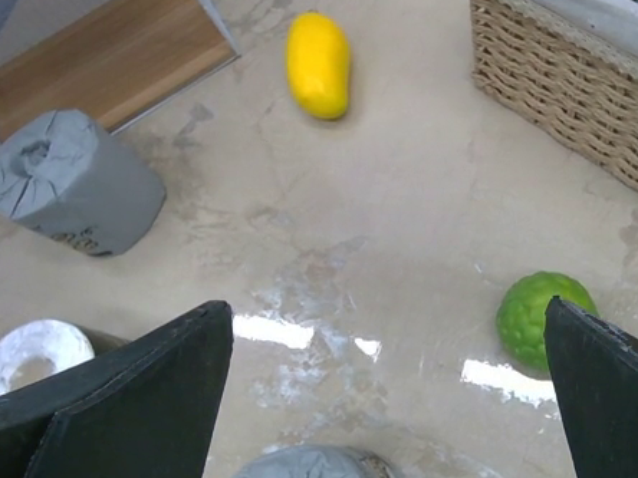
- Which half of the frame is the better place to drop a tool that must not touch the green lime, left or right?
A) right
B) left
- B)
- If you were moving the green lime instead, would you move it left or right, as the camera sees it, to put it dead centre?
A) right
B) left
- B)
